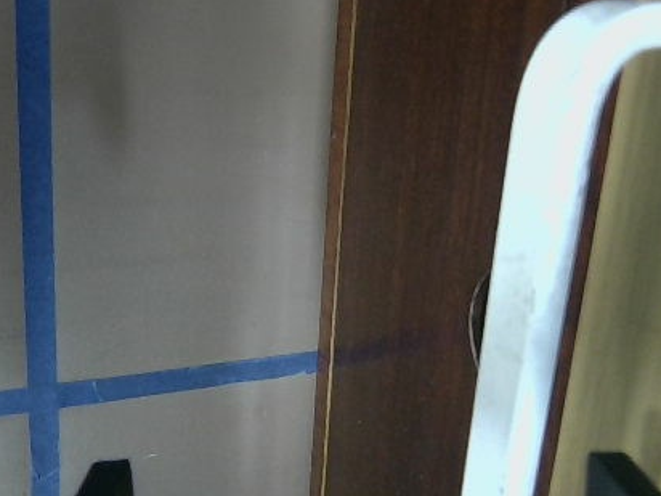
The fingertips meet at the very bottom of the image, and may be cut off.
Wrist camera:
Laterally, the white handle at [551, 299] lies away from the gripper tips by 3.1 centimetres to the right.
